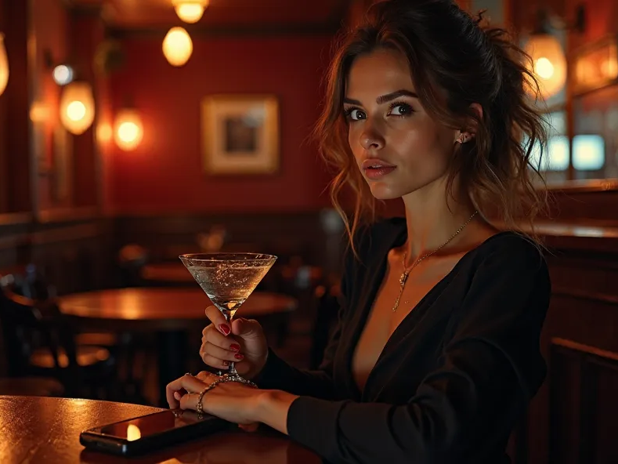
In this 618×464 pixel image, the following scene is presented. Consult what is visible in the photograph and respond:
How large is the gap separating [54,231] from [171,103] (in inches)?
129

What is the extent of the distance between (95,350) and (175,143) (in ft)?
16.4

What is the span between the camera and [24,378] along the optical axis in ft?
11.1

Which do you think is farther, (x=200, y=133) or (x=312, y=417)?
(x=200, y=133)

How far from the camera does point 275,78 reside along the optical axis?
350 inches

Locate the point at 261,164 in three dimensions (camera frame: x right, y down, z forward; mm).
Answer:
(-538, -754, 8929)

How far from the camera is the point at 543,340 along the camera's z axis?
234cm

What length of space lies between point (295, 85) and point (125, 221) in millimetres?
2427

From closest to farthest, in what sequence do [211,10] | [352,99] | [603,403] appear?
1. [352,99]
2. [603,403]
3. [211,10]

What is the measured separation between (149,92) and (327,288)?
620 cm

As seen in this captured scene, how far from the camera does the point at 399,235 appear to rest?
186cm

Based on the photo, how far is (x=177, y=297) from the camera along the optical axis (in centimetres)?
390

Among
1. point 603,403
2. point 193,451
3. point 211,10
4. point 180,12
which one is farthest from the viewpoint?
point 211,10

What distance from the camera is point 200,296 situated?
155 inches

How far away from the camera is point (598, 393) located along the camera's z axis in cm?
207

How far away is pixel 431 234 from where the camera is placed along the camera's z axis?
1693mm

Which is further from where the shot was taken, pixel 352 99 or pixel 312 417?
pixel 352 99

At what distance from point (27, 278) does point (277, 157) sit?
507cm

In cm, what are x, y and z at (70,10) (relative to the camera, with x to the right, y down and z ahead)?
(-225, -210, 747)

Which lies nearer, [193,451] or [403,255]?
[193,451]

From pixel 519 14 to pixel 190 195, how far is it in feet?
14.4

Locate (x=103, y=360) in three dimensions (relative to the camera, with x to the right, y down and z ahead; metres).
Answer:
(-1.01, 0.63, 3.87)

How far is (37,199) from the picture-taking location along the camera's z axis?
5709mm
